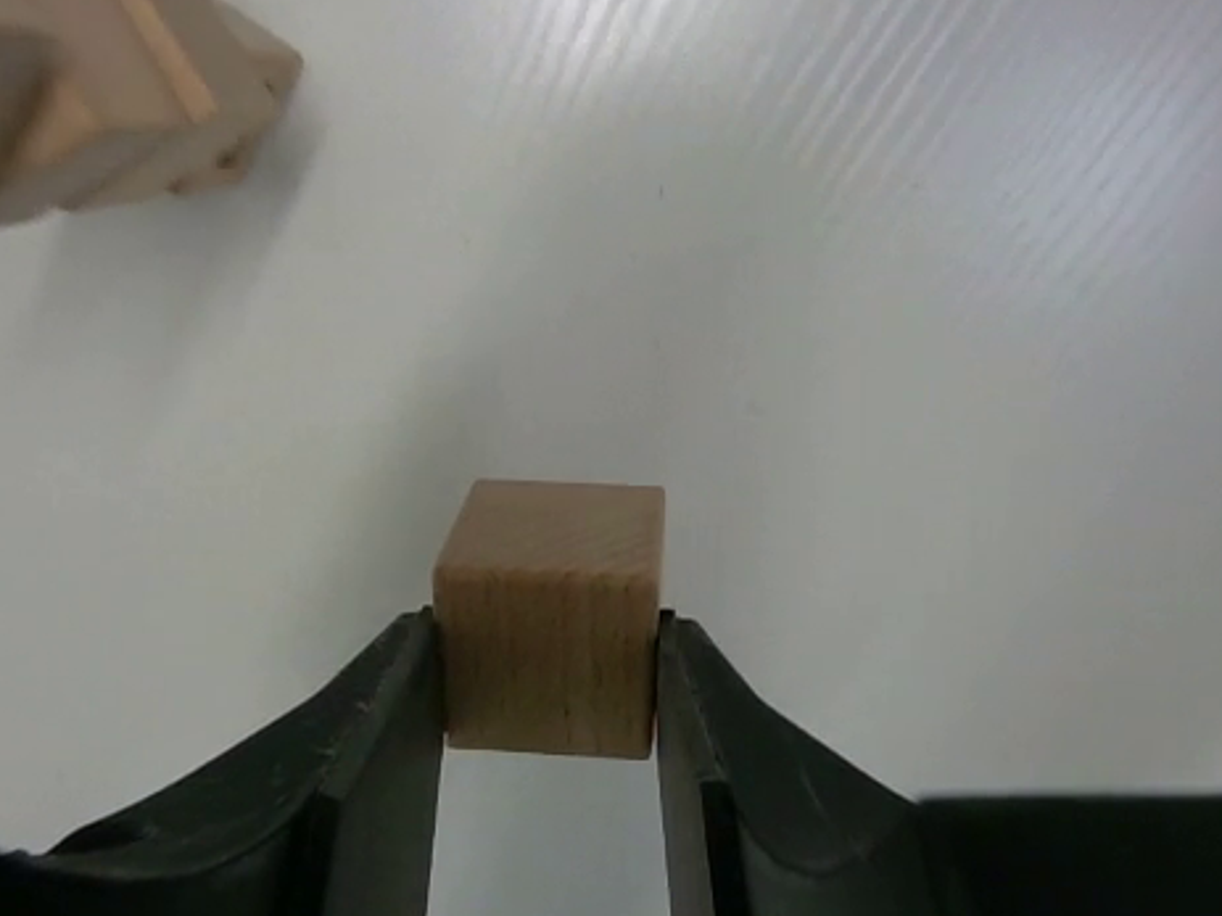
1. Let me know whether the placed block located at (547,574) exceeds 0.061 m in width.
nope
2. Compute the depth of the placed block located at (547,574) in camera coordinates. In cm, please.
14.0 cm
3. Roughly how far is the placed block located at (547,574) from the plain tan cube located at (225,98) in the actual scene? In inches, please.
3.3 in
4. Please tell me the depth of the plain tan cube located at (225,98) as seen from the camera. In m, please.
0.151 m
